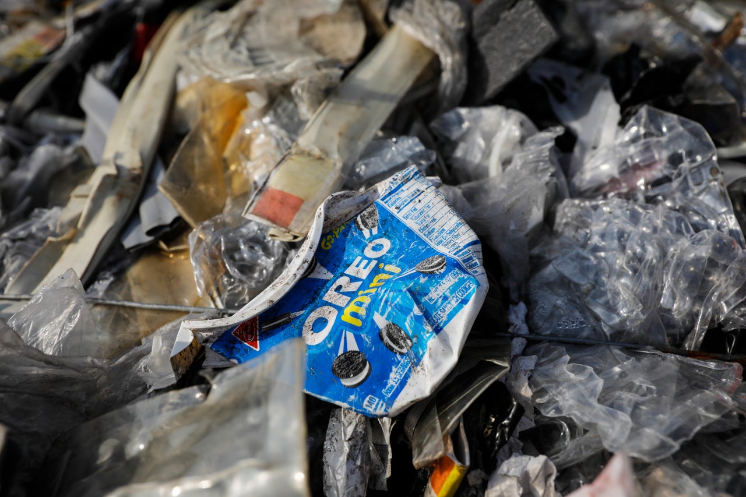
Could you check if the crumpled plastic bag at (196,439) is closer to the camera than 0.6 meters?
Yes.
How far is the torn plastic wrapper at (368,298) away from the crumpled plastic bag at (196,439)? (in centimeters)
That's roughly 10.9 centimeters.
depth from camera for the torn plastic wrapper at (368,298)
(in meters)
0.334 meters or so.
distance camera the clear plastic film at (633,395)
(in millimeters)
I'd estimate 317 millimeters.
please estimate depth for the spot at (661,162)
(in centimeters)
I'd estimate 43.3 centimeters.
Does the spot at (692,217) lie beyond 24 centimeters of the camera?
Yes.
